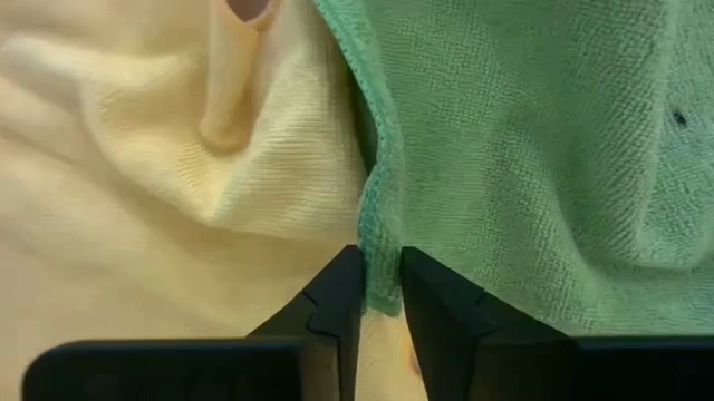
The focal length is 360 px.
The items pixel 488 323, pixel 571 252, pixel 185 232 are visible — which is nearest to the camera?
pixel 488 323

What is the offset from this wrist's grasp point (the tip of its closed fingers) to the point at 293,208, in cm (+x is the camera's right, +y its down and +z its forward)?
(-3.0, -1.5, 0.9)

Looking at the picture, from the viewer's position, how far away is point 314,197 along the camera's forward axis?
115 millimetres

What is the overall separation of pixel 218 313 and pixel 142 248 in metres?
0.045

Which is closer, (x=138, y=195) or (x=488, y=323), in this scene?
(x=488, y=323)

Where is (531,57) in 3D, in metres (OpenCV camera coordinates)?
(0.059, -0.047, 0.119)

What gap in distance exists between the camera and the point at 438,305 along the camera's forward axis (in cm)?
7.7

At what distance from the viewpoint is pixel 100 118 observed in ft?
0.412

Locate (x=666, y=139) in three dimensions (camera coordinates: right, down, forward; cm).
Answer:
(10.7, -2.0, 12.3)

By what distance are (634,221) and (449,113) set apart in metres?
0.072

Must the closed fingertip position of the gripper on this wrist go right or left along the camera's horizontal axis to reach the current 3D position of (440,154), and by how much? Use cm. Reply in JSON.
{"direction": "right", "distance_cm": 2.0}

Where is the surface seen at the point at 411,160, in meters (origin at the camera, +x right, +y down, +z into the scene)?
(0.020, -0.014, 0.131)

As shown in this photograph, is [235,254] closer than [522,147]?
No

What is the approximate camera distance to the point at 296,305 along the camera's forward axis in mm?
69

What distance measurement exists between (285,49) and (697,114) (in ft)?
0.461

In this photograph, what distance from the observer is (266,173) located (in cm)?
11.4

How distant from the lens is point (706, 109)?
0.401ft

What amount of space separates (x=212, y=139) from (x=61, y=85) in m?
0.062

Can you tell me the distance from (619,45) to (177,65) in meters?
0.144

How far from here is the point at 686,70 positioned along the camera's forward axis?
4.74 inches

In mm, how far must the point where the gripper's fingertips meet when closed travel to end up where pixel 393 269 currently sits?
8

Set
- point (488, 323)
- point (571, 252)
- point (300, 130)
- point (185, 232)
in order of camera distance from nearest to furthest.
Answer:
point (488, 323) → point (300, 130) → point (571, 252) → point (185, 232)

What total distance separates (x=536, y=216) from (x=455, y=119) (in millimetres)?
46

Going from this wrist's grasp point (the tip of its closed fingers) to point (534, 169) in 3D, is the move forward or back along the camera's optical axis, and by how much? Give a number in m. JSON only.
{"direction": "forward", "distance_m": 0.020}

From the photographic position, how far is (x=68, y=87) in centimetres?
13.4

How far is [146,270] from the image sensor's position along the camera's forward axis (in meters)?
0.165

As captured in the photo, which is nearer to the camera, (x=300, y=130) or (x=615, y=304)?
(x=300, y=130)
